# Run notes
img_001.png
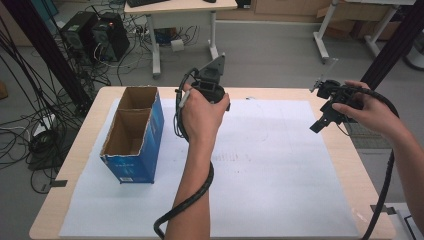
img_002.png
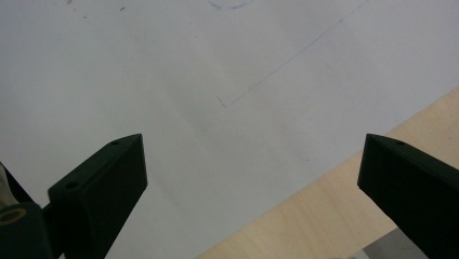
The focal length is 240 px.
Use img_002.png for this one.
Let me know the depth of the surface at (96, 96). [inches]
11.6 inches.

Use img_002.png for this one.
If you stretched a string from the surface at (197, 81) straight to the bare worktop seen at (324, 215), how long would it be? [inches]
9.6 inches.

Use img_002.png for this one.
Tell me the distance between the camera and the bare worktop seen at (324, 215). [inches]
12.3 inches.

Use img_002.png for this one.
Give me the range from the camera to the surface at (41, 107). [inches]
11.6 inches.

